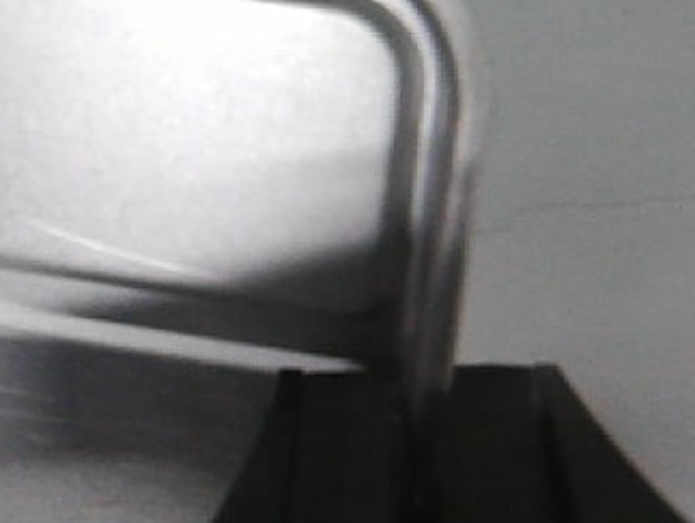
Operator: How far into the scene is pixel (390, 218), counting from the camera? Answer in a sentence.
Robot: The camera is 5.1 inches from pixel (390, 218).
Operator: Depth to pixel (470, 102), please. Tell me briefly.
Robot: 4.8 inches or so.
Operator: How far does pixel (325, 509) lie from the point of view of this shot? Answer in a sentence.
Robot: I'd estimate 3.7 inches.
Operator: I'm wondering how far pixel (349, 521) is from pixel (390, 218). Tell me briefly.
Robot: 1.8 inches
Operator: Is pixel (298, 252) or pixel (480, 394) the nearer one? Tell me briefly.
Robot: Pixel (480, 394).
